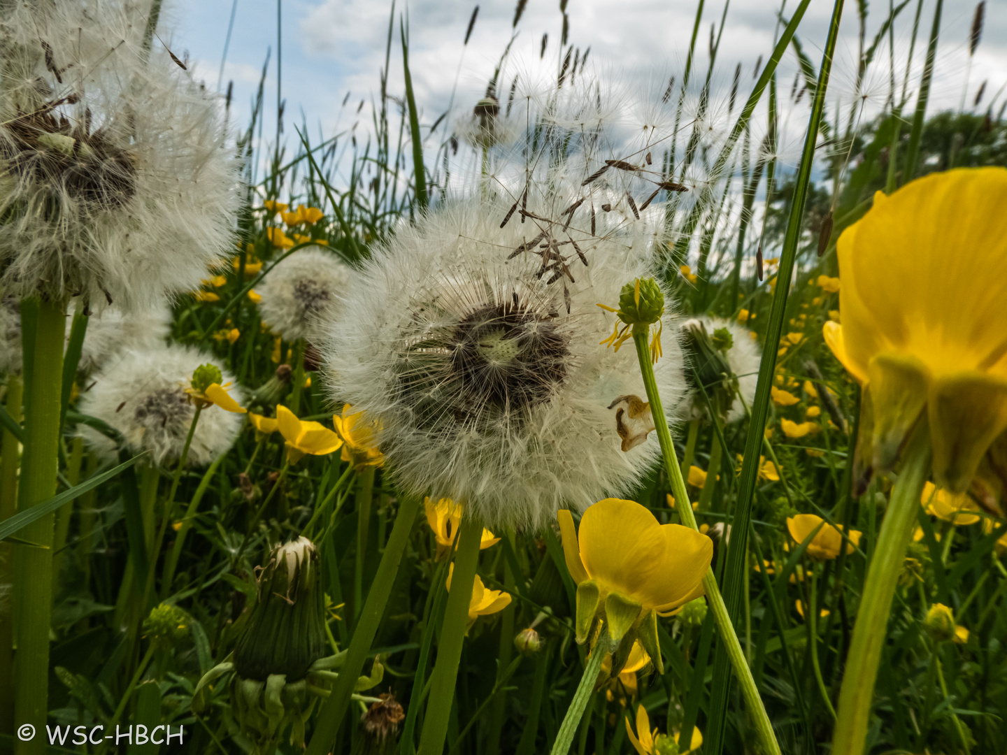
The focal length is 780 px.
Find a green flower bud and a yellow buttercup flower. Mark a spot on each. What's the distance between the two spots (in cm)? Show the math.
Green flower bud: pixel (285, 616), depth: about 12.6 cm
Yellow buttercup flower: pixel (631, 571), depth: about 10.5 cm
Gap in the image plane: about 5.3 cm
Depth gap = 12.6 - 10.5 = 2.1 cm
Total distance = sqrt(gap in the image plane^2 + depth gap^2) = sqrt(5.3^2 + 2.1^2) = 5.7 cm
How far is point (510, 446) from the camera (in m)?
0.140
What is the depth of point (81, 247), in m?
0.151
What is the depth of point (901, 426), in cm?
7.6
